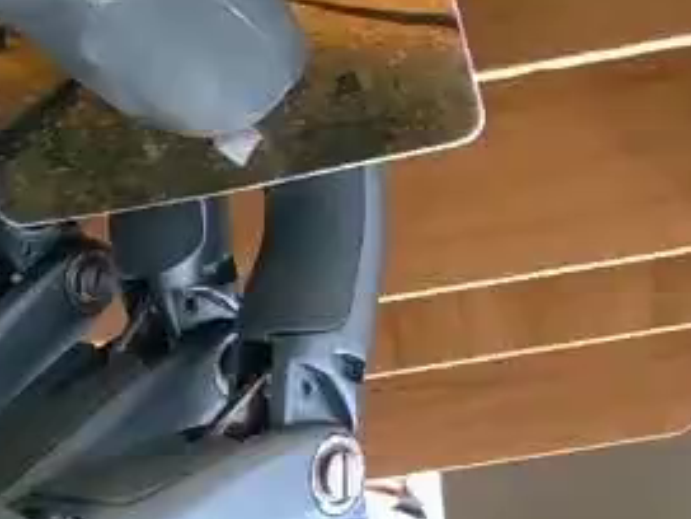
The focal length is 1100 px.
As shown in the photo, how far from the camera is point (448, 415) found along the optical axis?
25.8 cm

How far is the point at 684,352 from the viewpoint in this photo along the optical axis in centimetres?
24.9

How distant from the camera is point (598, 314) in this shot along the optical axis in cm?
23.5

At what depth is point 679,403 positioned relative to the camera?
24.8 cm

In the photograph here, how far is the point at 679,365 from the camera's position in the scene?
0.249 meters

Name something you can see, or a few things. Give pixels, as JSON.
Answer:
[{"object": "card", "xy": [331, 47]}]
